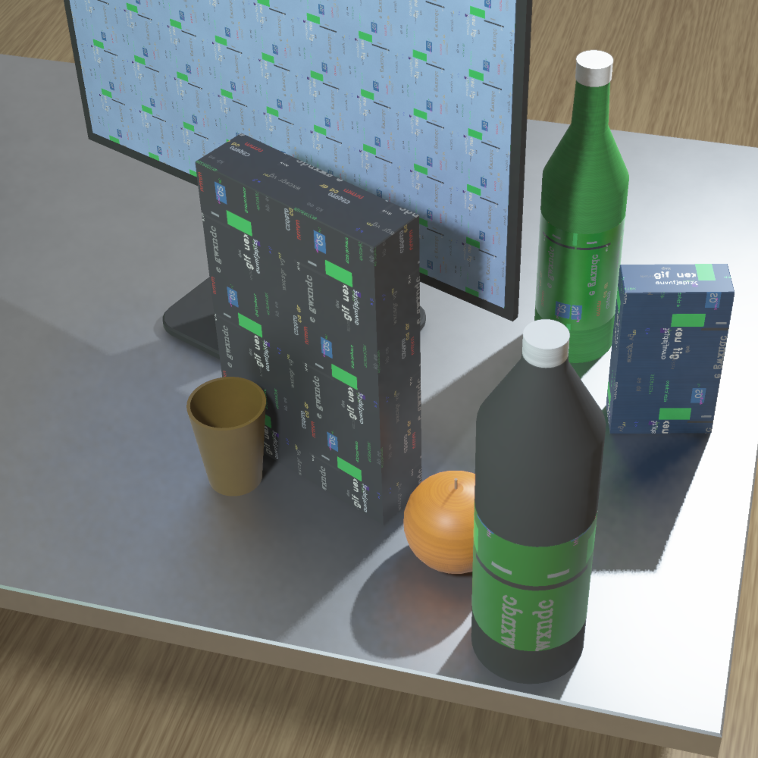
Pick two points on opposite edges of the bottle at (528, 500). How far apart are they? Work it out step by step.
Actual size ≈ 8.5 cm
Endpoints: (474, 499), (597, 503)
Apparent size = √((597 - 474)² + (503 - 499)²) = 123 px
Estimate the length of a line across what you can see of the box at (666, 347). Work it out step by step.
Actual size ≈ 9.5 cm
Endpoints: (612, 342), (724, 354)
Apparent size = √((724 - 612)² + (354 - 342)²) = 113 px
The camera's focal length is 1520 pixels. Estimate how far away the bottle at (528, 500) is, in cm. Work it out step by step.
Distance from the camera = focal length × actual size / apparent size = 1520 × 8.5 / 123 = 105.0 cm
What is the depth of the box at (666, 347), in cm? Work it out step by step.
Distance from the camera = focal length × actual size / apparent size = 1520 × 9.5 / 113 = 127.8 cm
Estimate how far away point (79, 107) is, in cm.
179.5
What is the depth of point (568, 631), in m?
1.127
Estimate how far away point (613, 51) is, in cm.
314.9
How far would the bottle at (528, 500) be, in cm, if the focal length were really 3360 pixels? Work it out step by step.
Distance from the camera = focal length × actual size / apparent size = 3360 × 8.5 / 123 = 232.2 cm
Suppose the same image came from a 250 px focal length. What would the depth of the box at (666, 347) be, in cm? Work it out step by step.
Distance from the camera = focal length × actual size / apparent size = 250 × 9.5 / 113 = 21.0 cm
